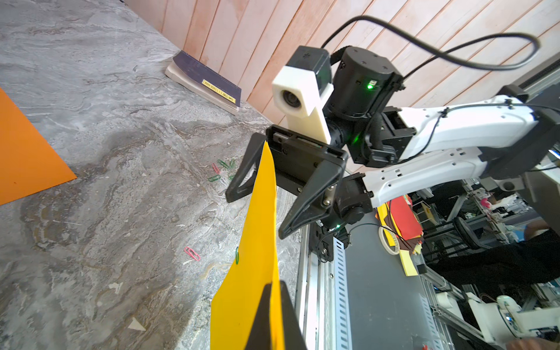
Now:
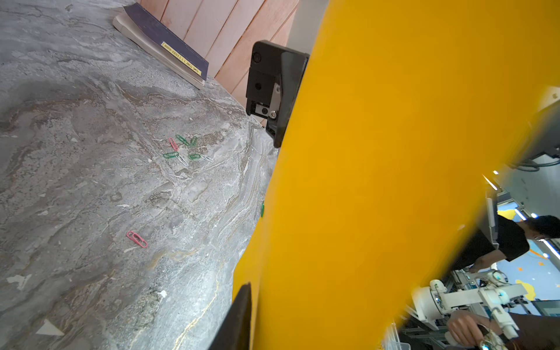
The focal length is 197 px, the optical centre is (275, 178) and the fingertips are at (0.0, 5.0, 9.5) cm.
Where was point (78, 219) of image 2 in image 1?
[150, 238]
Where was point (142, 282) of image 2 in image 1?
[197, 290]
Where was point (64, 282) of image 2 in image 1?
[143, 289]
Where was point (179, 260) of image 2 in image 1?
[225, 271]
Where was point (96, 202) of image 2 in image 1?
[161, 223]
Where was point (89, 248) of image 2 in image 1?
[158, 262]
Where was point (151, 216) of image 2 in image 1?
[201, 233]
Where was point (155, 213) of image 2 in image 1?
[204, 230]
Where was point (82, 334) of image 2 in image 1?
[157, 331]
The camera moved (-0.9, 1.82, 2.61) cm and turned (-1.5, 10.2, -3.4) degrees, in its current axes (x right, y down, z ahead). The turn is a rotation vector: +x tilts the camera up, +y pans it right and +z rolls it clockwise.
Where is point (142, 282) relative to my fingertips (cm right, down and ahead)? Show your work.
Same point in image 1: (197, 290)
Lens distortion: small
Corrected for the turn = (197, 290) rotated by (1.5, -10.2, 3.4) degrees = (147, 287)
Parallax in x = 147 - 142 = 5 px, too small to triangulate
Estimated depth ≈ 23.2 cm
Right of the camera ≈ -15.7 cm
Down from the camera ≈ 11.5 cm
Offset = (right, down, depth) - fingertips = (-15.7, 11.5, 23.2) - (0.0, 5.0, 9.5) = (-15.7, 6.5, 13.7) cm
Between the fingers? no
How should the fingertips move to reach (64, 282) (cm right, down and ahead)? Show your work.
Same point in image 1: (143, 289)
Lens distortion: small, but non-square pixels can throw off triangulation
Estimated depth ≈ 19.0 cm
Right of the camera ≈ -20.4 cm
Down from the camera ≈ 9.4 cm
Offset = (right, down, depth) - fingertips = (-20.4, 9.4, 19.0) - (0.0, 5.0, 9.5) = (-20.4, 4.4, 9.5) cm
Between the fingers? no
